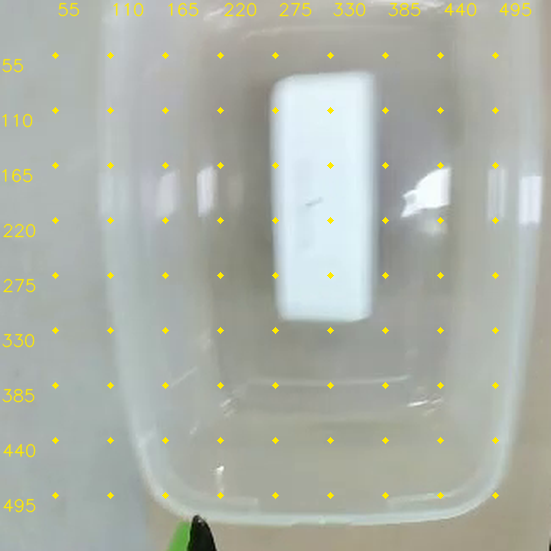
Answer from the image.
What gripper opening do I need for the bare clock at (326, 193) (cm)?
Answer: approximately 5.6 cm
